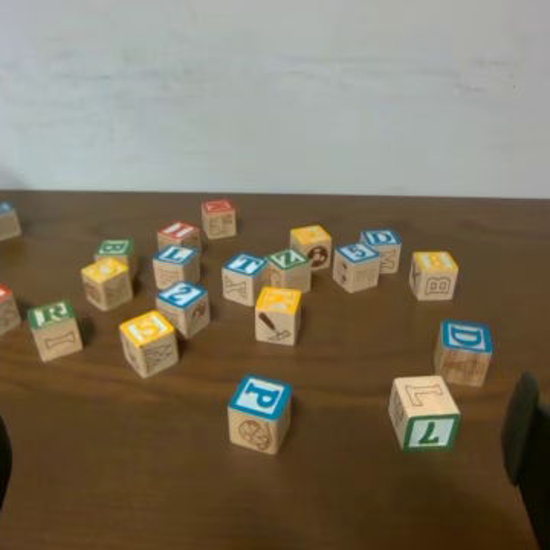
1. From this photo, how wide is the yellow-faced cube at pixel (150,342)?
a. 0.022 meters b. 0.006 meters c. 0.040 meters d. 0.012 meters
c
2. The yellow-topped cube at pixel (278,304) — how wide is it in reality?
0.033 meters.
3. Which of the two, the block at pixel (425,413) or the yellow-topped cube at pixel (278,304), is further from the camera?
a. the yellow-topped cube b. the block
a
